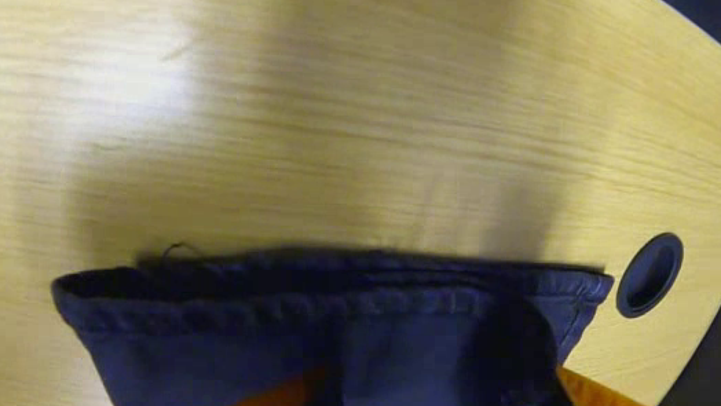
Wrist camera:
does pixel 358,380 exceed 2 inches in distance from the camera
True or false?
=> True.
does pixel 637,324 exceed 20 inches in distance from the camera
True or false?
=> False.
does the dark jeans at 388,344 exceed 13 inches in distance from the camera
True or false?
=> False.
